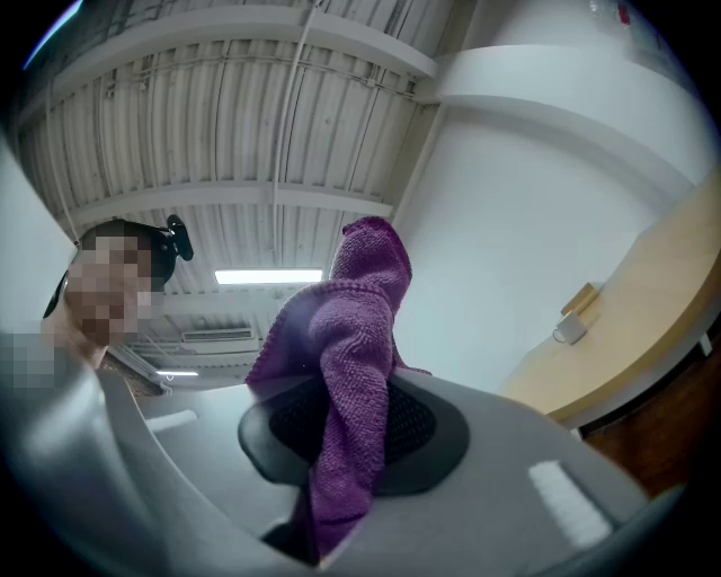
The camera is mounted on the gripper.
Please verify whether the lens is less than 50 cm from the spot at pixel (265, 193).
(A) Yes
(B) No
B
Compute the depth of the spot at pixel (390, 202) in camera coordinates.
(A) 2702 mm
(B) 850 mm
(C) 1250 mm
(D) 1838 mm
D
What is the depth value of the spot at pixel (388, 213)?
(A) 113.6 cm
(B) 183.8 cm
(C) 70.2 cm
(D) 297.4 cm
B
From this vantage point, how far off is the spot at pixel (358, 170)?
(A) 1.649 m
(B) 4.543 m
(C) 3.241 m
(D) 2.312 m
A
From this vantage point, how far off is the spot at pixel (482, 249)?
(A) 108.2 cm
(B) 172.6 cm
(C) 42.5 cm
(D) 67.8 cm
A
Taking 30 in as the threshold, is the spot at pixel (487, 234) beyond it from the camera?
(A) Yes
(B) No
A
